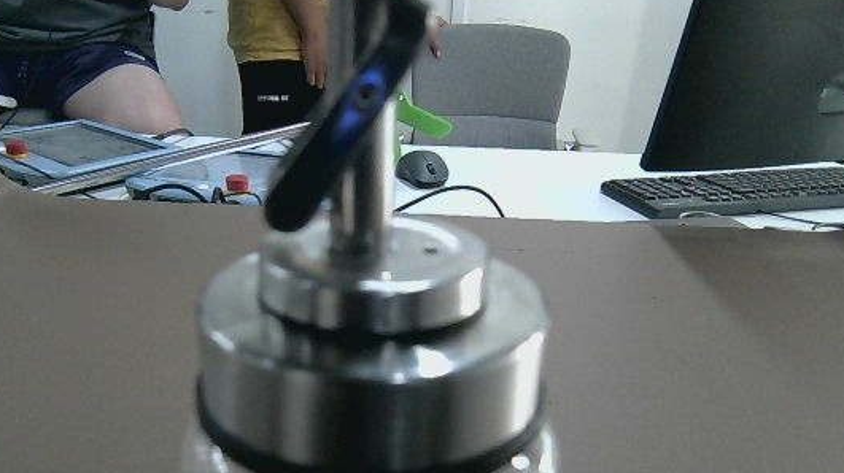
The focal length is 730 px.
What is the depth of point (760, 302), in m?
0.511
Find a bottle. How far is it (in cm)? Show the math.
Location: (371, 453)
Edges: (199, 334), (545, 334)
Span in the image = 545 − 199 = 346 px
Physical span ≈ 4.6 cm
Distance from the camera = focal length × physical span ÷ span in the image = 730 × 4.6 ÷ 346 = 9.7 cm
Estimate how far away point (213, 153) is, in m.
1.077
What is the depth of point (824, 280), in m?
0.550
